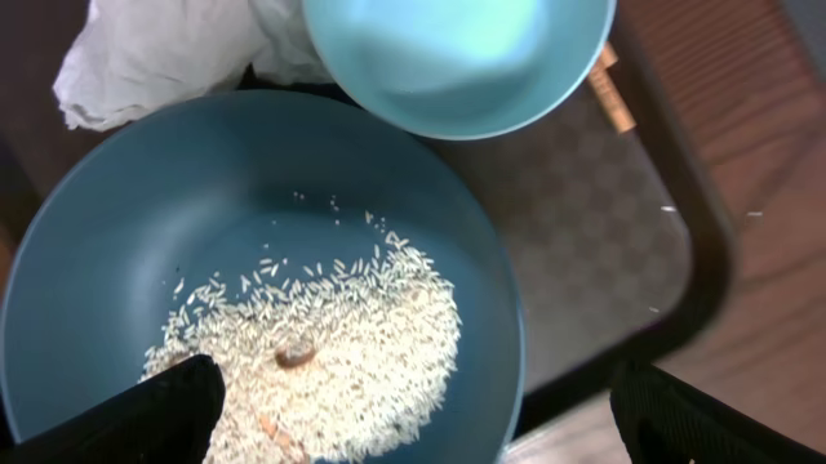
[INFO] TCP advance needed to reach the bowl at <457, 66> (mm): 149
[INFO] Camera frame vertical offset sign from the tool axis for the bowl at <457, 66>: up
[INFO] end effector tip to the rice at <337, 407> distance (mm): 127
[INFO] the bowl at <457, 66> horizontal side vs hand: right
